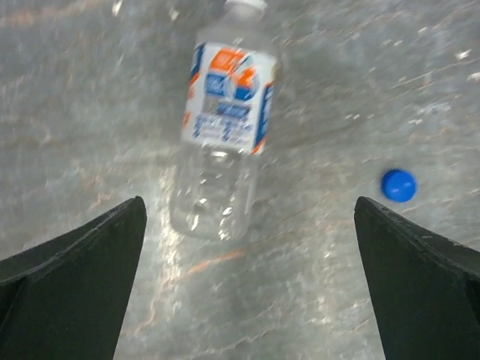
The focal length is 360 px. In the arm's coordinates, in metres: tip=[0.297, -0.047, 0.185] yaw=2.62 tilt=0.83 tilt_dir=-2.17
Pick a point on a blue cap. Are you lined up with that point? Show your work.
Blue cap: at (397, 180)
Going straight down, the gripper lands at: (238, 177)
Error right in the picture ≈ 0.146 m
Error up in the picture ≈ -0.011 m
Picture right, in the arm's axes = (cos(yaw), sin(yaw)) = (cos(2.62), sin(2.62)) = (-0.867, 0.498)
Picture up, in the arm's axes = (-sin(yaw), cos(yaw)) = (-0.498, -0.867)
Move = error right × picture right + error up × picture up = 0.146 × (-0.867, 0.498) + (-0.011) × (-0.498, -0.867) = (-0.121, 0.082) m
Goal = tip + move = (0.297, -0.047) + (-0.121, 0.082) = (0.176, 0.035) m
Distance to move = √((-0.121)² + 0.082²) = 0.146 m
Lined up (within 0.02 m)? 0.146 ≥ 0.02, so no
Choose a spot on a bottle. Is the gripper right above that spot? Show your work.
Bottle: at (234, 63)
Going straight down, the gripper lands at: (238, 177)
Error right in the picture ≈ -0.002 m
Error up in the picture ≈ 0.081 m
Picture right, in the arm's axes = (cos(yaw), sin(yaw)) = (cos(2.62), sin(2.62)) = (-0.867, 0.498)
Picture up, in the arm's axes = (-sin(yaw), cos(yaw)) = (-0.498, -0.867)
Move = error right × picture right + error up × picture up = -0.002 × (-0.867, 0.498) + 0.081 × (-0.498, -0.867) = (-0.039, -0.071) m
Goal = tip + move = (0.297, -0.047) + (-0.039, -0.071) = (0.258, -0.118) m
Distance to move = √((-0.039)² + (-0.071)²) = 0.081 m
Lined up (within 0.02 m)? 0.081 ≥ 0.02, so no
